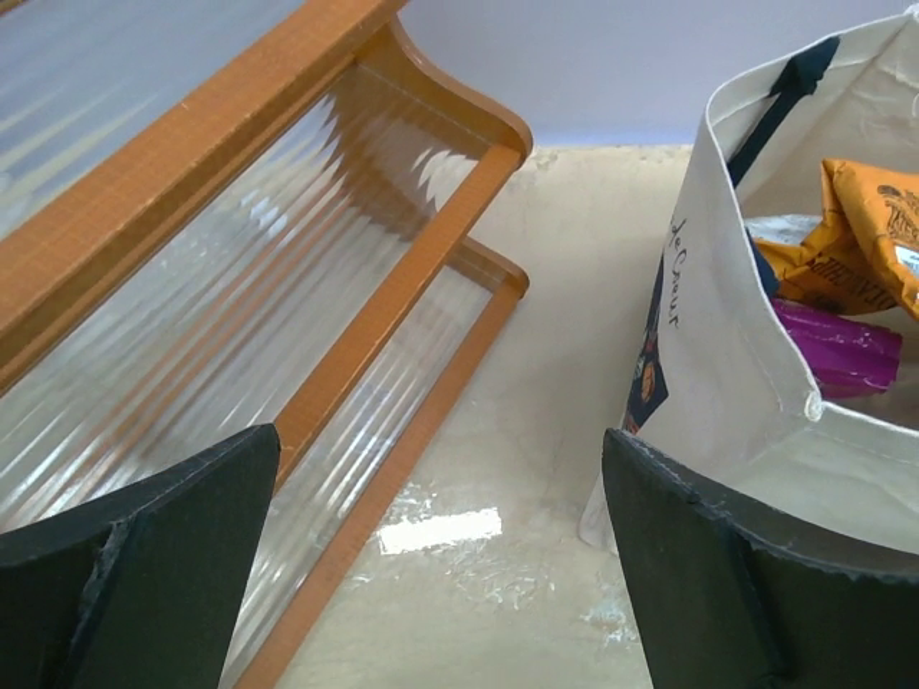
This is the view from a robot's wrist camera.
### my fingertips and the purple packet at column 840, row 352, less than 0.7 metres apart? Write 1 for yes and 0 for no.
1

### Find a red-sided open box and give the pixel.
I don't see the red-sided open box anywhere in the frame.

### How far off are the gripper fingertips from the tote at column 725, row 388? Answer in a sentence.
The gap is 0.165 metres.

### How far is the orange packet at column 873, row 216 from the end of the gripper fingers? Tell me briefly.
0.268 metres away.

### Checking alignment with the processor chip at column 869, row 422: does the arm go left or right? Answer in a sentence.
I can't find the processor chip in this picture.

